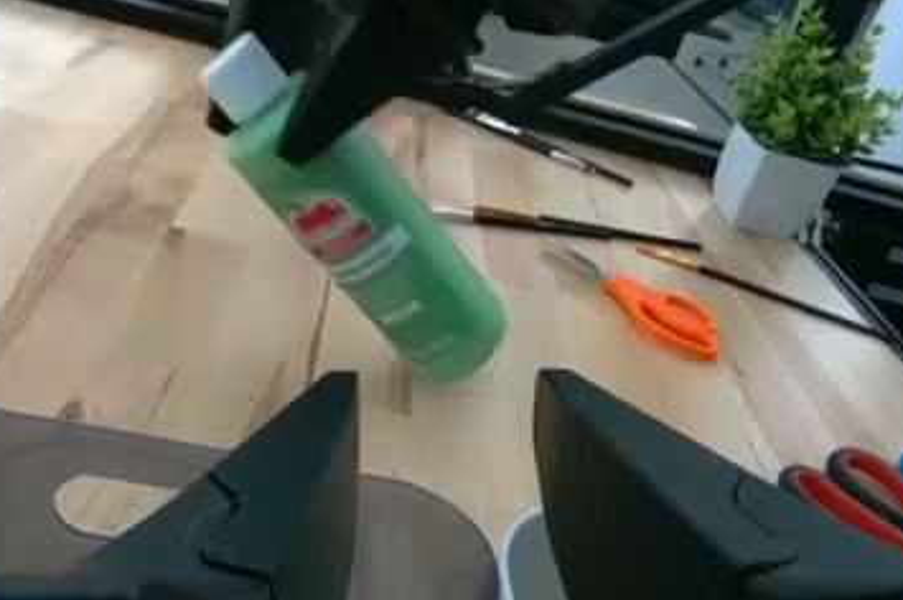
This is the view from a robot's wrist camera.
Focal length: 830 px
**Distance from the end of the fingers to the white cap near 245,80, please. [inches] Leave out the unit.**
8.1

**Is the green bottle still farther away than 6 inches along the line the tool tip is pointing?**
Yep.

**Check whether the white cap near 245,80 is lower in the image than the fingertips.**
Nope.

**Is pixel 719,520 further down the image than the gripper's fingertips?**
Yep.

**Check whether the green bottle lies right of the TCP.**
Nope.

